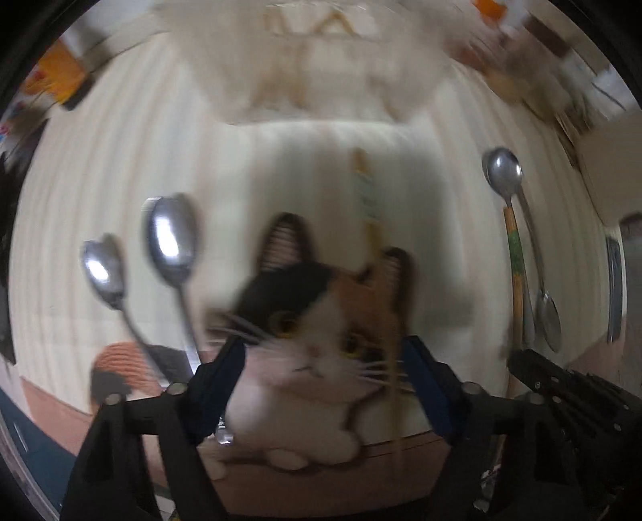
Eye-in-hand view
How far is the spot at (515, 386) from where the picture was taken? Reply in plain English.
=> Looking through the camera, the spot at (515, 386) is about 5.5 inches away.
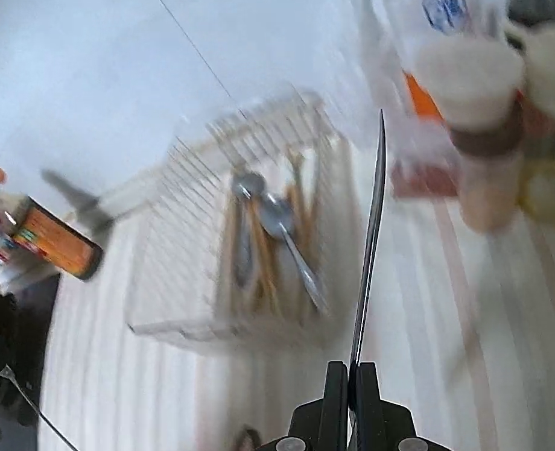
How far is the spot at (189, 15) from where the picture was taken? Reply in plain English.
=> Looking through the camera, the spot at (189, 15) is about 13.2 inches away.
